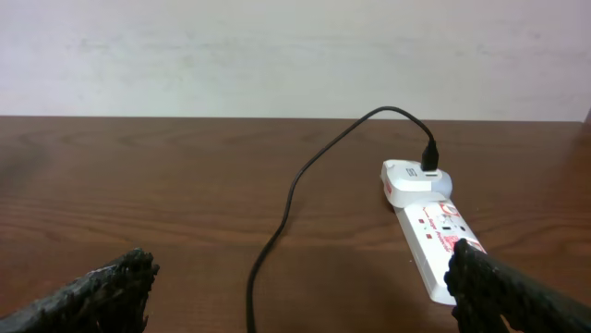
> distance left right from fingers to the white adapter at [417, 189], in mm? No need to be exact. Return JSON. Count right as positive.
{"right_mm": 129}
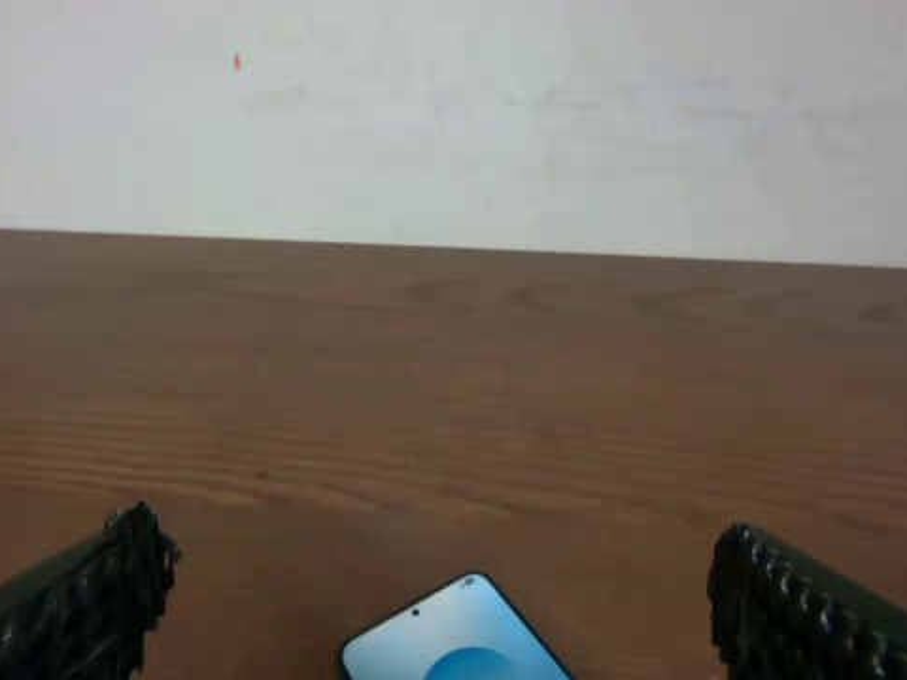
> distance left right from fingers to the phone, in mm? No need to be exact. Return JSON. Positive means right.
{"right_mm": 8}
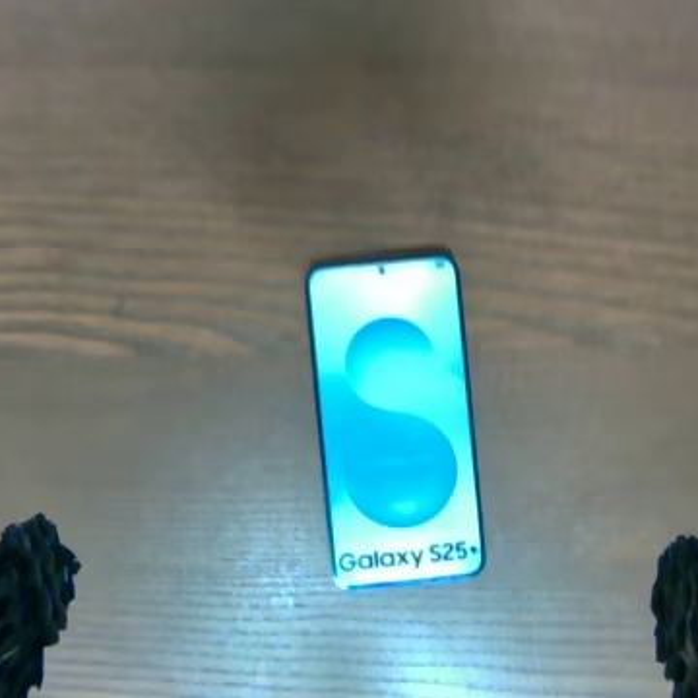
> distance left right from fingers to the phone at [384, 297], in mm? No need to be exact. Return JSON. Positive means right.
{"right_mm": 11}
